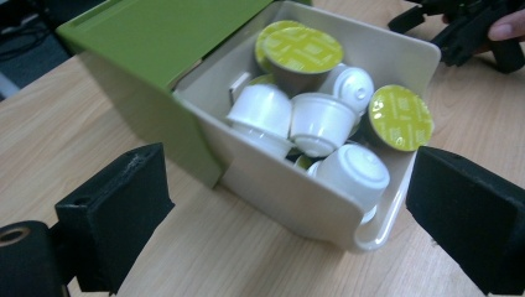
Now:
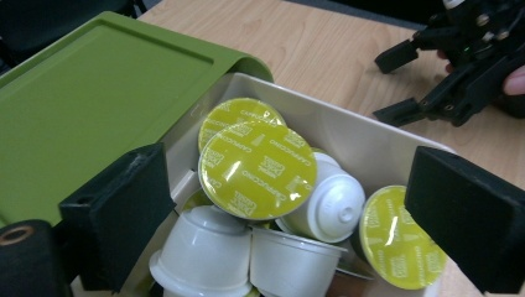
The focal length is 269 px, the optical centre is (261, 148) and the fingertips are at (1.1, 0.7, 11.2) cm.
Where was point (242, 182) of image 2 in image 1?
[293, 54]
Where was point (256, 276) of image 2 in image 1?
[295, 129]
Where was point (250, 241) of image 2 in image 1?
[292, 106]
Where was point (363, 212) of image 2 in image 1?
[372, 98]
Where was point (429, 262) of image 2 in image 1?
[417, 136]
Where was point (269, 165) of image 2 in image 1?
[312, 47]
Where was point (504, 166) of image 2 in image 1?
[488, 106]
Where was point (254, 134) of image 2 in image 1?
[300, 33]
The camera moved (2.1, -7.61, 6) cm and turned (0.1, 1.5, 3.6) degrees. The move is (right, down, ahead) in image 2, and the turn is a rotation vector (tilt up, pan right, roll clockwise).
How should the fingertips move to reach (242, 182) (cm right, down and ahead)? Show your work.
In image 1: (293, 54)
Lens distortion: small
With the camera's turn undone = (293, 54) rotated by (-0.1, -1.5, -3.6) degrees = (280, 53)
Parallax in y = 53 - 182 = -129 px
Pixels from centre = 53 - 148 = -95 px
Depth = (focal length * move down - pixels from centre * move ahead) / parallax = (269 * (-7.61) - (-95) * 6) / (-129) = (-2047.09 - (-570)) / (-129) = -1477.09 / (-129) = 11.5 cm
Right of the camera = (x - centre x) * depth / focal length = (242 - 261) * 11.5 / 269 = -0.8 cm
Down from the camera = (y - centre y) * depth / focal length = (182 - 148) * 11.5 / 269 = 1.5 cm
From the fingertips = (right, down, depth) - fingertips = (-0.8, 1.5, 11.5) - (1.1, 0.7, 11.2) = (-1.9, 0.8, 0.3) cm
Between the fingers? yes
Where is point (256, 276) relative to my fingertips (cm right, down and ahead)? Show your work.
In image 1: (295, 129)
Lens distortion: small
With the camera's turn undone = (295, 129) rotated by (-0.1, -1.5, -3.6) degrees = (287, 128)
Parallax in y = 128 - 276 = -148 px
Pixels from centre = 128 - 148 = -20 px
Depth = (focal length * move down - pixels from centre * move ahead) / parallax = (269 * (-7.61) - (-20) * 6) / (-148) = (-2047.09 - (-120)) / (-148) = -1927.09 / (-148) = 13.0 cm
Right of the camera = (x - centre x) * depth / focal length = (256 - 261) * 13.0 / 269 = -0.2 cm
Down from the camera = (y - centre y) * depth / focal length = (276 - 148) * 13.0 / 269 = 6.2 cm
From the fingertips = (right, down, depth) - fingertips = (-0.2, 6.2, 13.0) - (1.1, 0.7, 11.2) = (-1.3, 5.5, 1.8) cm
Between the fingers? no
